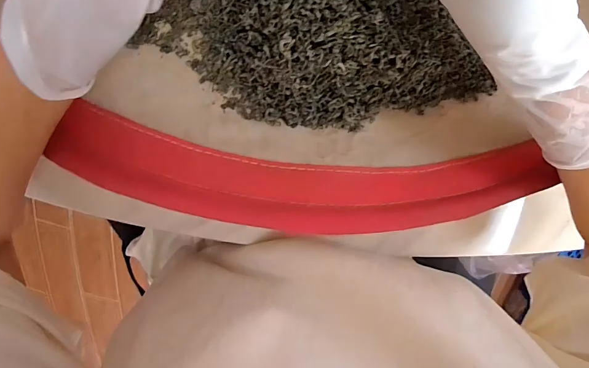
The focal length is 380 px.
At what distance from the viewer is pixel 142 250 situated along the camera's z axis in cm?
45.2

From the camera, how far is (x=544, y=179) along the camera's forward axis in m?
0.248

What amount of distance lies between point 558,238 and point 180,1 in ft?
1.493

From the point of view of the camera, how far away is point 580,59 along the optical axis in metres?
0.135

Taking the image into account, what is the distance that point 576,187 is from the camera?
21.2 centimetres

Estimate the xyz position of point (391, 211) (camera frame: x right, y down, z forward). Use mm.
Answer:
(65, 20, 252)

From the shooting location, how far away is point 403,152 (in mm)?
265

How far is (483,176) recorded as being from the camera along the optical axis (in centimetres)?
25.1

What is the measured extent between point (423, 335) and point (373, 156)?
128mm

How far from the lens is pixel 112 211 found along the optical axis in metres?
0.296

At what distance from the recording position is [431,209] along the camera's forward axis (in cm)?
25.3

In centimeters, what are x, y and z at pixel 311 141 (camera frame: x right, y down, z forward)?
(1.2, -2.9, 25.9)

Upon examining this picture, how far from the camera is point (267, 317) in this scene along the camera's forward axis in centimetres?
23.0

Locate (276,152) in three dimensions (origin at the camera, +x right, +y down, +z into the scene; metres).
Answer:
(-0.012, -0.021, 0.255)
